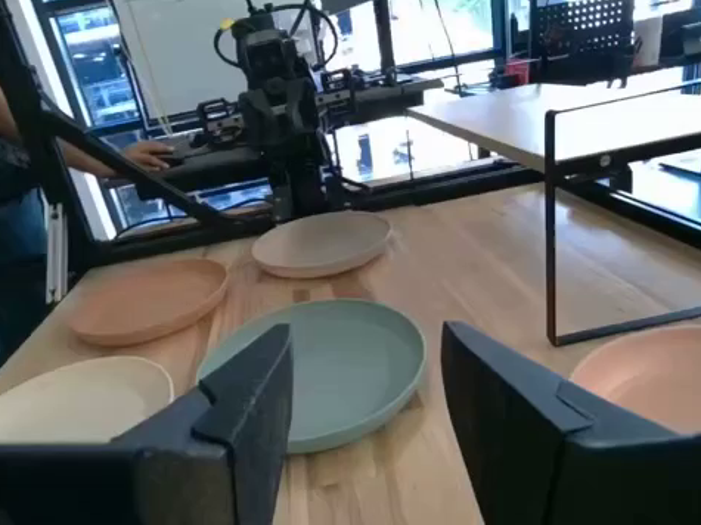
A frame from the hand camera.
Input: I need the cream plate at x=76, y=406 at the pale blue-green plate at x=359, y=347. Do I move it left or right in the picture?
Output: right
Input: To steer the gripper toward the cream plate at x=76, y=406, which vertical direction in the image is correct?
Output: down
